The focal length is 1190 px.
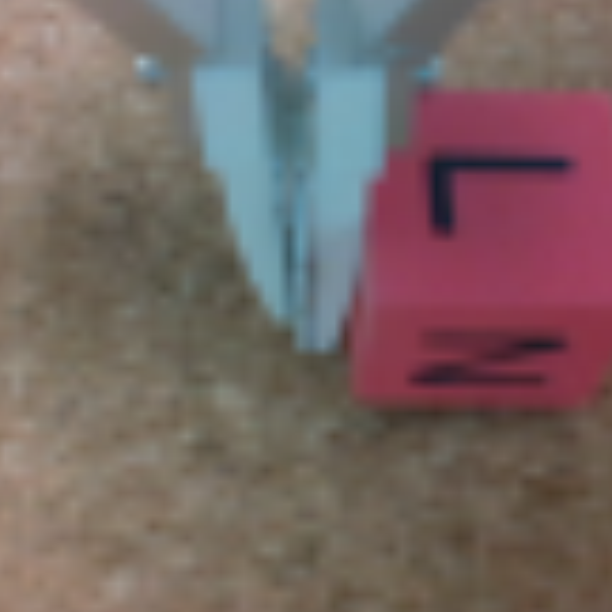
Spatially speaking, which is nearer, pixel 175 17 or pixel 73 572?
pixel 175 17

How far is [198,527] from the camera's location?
0.587 feet

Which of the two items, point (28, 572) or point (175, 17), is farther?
point (28, 572)

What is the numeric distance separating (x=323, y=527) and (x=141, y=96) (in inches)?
3.44

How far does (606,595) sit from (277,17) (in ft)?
0.388

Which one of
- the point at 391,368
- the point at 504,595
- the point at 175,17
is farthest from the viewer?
the point at 391,368

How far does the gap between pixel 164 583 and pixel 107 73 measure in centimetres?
9.6

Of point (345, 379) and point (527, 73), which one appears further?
point (527, 73)

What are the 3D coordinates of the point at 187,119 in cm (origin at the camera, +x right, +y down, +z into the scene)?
(-1.6, -2.5, 15.7)

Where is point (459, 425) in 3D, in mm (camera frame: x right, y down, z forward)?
(23, 18, 182)

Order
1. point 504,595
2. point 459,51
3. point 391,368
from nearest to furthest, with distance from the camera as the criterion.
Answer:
point 504,595 < point 391,368 < point 459,51

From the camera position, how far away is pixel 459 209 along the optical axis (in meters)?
0.174

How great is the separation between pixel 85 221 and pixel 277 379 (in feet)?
0.151

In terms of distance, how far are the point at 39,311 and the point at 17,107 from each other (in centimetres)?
4.3

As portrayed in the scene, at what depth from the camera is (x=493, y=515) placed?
0.175 meters

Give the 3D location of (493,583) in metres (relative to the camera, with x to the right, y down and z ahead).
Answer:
(0.027, 0.040, 0.170)

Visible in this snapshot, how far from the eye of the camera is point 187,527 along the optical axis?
179mm

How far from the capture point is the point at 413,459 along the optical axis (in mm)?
180

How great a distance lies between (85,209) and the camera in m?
0.207

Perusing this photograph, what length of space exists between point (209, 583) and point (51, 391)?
41 millimetres

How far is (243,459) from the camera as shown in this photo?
183 mm

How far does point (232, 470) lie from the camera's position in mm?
182

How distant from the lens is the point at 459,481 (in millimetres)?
177
